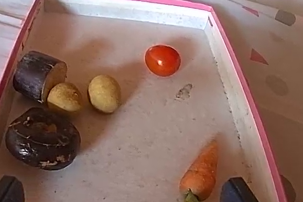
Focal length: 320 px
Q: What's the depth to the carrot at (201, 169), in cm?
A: around 20.0 centimetres
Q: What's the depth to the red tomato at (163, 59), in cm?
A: around 27.4 centimetres
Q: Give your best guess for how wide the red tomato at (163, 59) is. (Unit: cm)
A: around 3.2 centimetres
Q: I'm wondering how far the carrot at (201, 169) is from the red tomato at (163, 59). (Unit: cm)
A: around 10.8 centimetres
